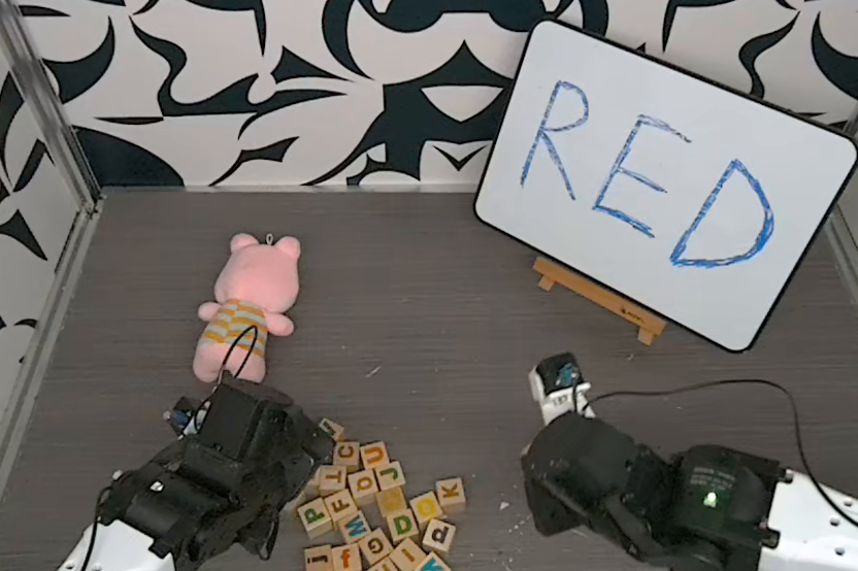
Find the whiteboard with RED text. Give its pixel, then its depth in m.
(697, 201), 0.951 m
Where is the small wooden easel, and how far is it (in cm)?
(650, 324), 101.9 cm
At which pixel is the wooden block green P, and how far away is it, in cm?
(315, 516), 87.4 cm
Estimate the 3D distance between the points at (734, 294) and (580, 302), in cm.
20.0
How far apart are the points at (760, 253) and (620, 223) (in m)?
0.17
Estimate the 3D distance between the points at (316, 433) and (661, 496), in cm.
33.4
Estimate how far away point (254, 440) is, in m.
0.63
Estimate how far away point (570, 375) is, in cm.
65.3
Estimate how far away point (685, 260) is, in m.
0.99
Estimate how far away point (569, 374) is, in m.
0.65
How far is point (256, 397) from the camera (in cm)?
62.7
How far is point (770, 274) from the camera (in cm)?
92.2
